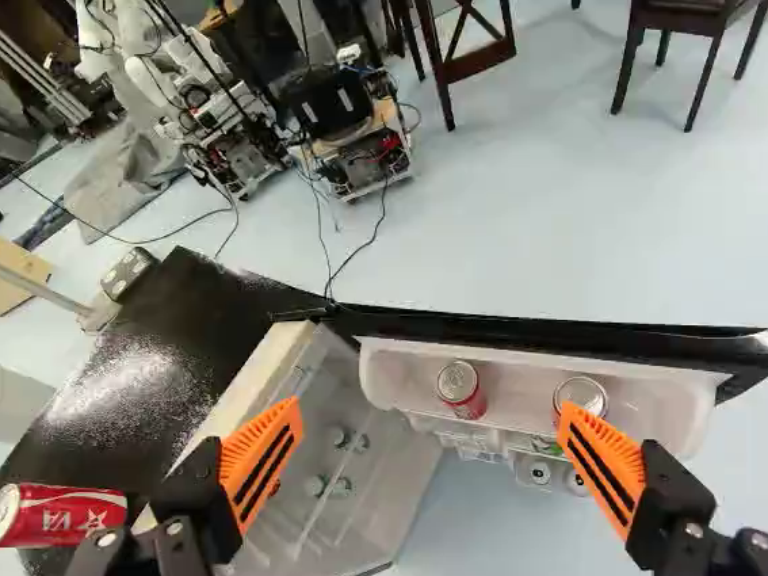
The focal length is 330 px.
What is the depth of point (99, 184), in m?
2.917
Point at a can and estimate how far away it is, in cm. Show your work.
Pixel: (458, 386)
Endpoints: (440, 398), (480, 385)
Size in the image = √((480 − 440)² + (398 − 385)²) = 42 px
True size ≈ 5.1 cm
Distance = focal length × true size ÷ size in the image = 330 × 5.1 ÷ 42 = 40.1 cm
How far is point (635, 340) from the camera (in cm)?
29.4
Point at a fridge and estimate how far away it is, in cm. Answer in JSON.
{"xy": [362, 366], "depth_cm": 41.5}
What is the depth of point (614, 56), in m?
1.732
